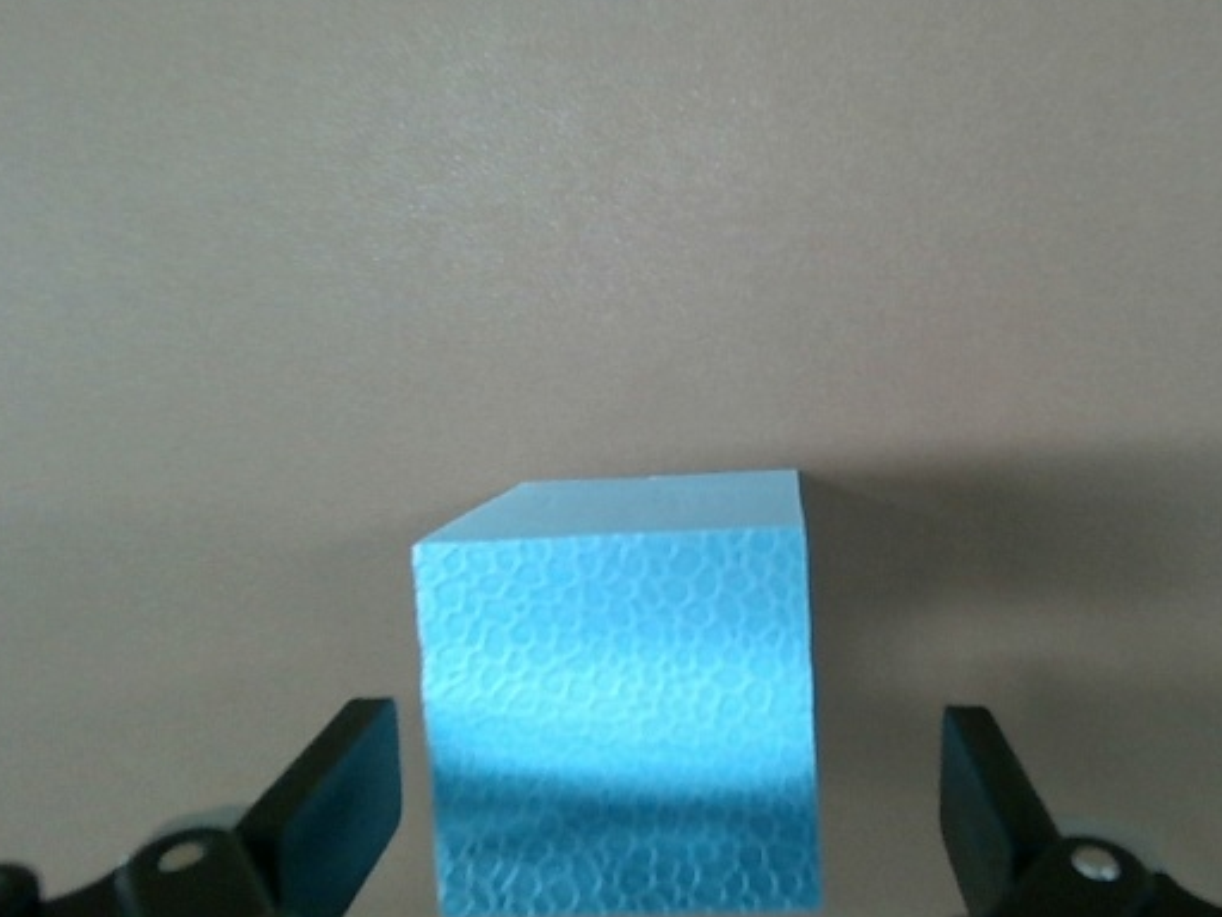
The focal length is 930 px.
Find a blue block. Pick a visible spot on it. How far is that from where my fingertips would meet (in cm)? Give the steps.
Where the fingertips would meet: at (677, 724), depth ≈ 16.4 cm
Blue block: at (619, 700), depth ≈ 13.2 cm
Ahead = object depth - fingertip depth = 13.2 - 16.4 = -3.2 cm
Right of the fingertips ≈ -0.6 cm
Down from the fingertips ≈ -1.5 cm
Distance = √(ahead² + right² + down²) = √((-3.2)² + (-0.6)² + (-1.5)²) = 3.6 cm
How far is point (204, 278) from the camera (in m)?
0.20
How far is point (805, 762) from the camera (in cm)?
13.2
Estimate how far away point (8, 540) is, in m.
0.20
